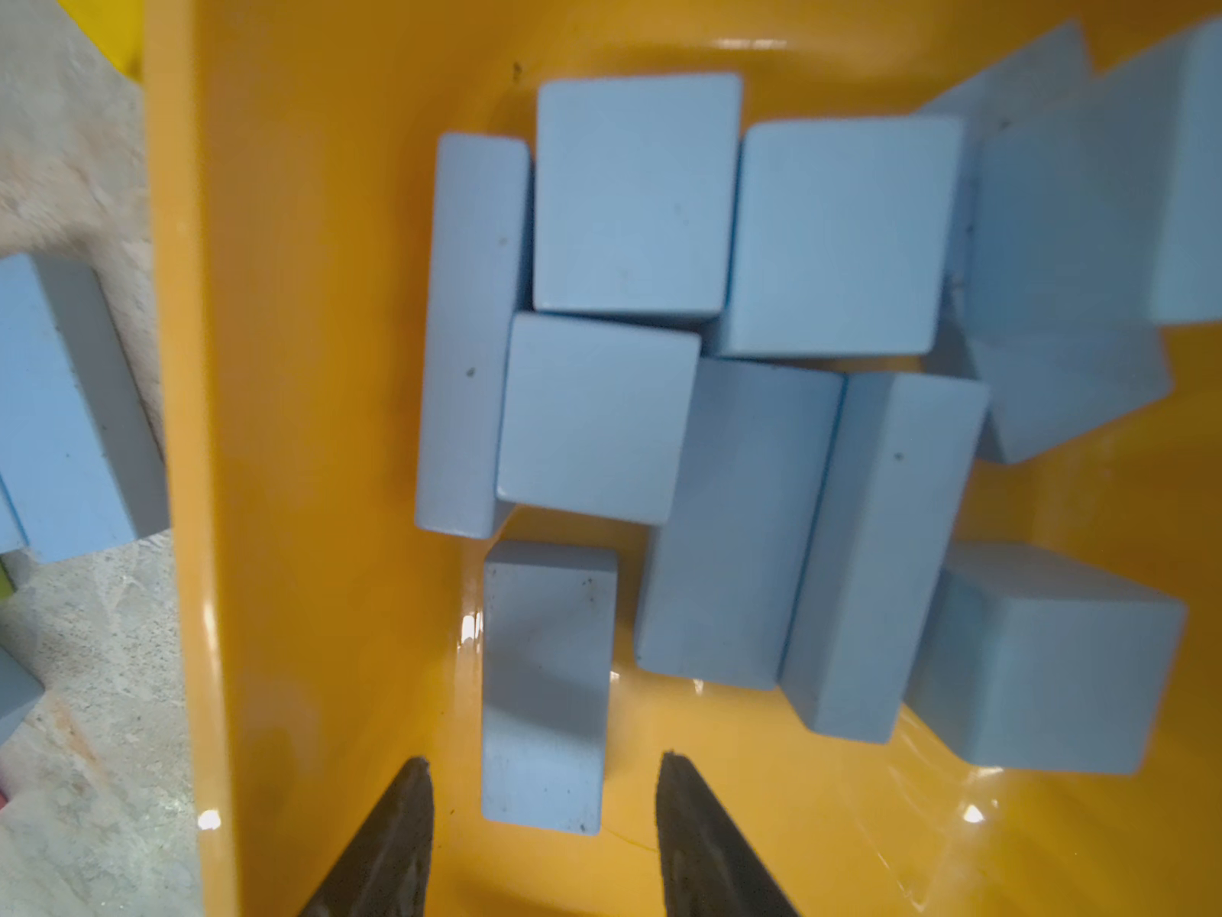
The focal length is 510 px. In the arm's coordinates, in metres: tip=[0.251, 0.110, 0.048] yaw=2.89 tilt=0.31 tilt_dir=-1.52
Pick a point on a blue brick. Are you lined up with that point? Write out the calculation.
Blue brick: at (545, 682)
Spot straight below the gripper: (557, 718)
Offset right in the picture: about -0.003 m
Offset up in the picture: about 0.007 m
Picture right, in the arm's axes = (cos(yaw), sin(yaw)) = (cos(2.89), sin(2.89)) = (-0.969, 0.249)
Picture up, in the arm's axes = (-sin(yaw), cos(yaw)) = (-0.249, -0.969)
Move = offset right * picture right + offset up * picture up = -0.003 * (-0.969, 0.249) + 0.007 * (-0.249, -0.969) = (0.001, -0.008) m
Target = tip + move = (0.251, 0.110) + (0.001, -0.008) = (0.252, 0.102) m
Length of the move = sqrt(0.001^2 + (-0.008)^2) = 0.008 m
Lined up (within 0.02 m)? 0.008 < 0.02, so yes
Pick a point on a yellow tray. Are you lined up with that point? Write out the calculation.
Yellow tray: at (324, 399)
Spot straight below the gripper: (557, 718)
Offset right in the picture: about -0.033 m
Offset up in the picture: about 0.064 m
Picture right, in the arm's axes = (cos(yaw), sin(yaw)) = (cos(2.89), sin(2.89)) = (-0.969, 0.249)
Picture up, in the arm's axes = (-sin(yaw), cos(yaw)) = (-0.249, -0.969)
Move = offset right * picture right + offset up * picture up = -0.033 * (-0.969, 0.249) + 0.064 * (-0.249, -0.969) = (0.016, -0.070) m
Target = tip + move = (0.251, 0.110) + (0.016, -0.070) = (0.267, 0.040) m
Length of the move = sqrt(0.016^2 + (-0.070)^2) = 0.072 m
Lined up (within 0.02 m)? 0.072 >= 0.02, so no
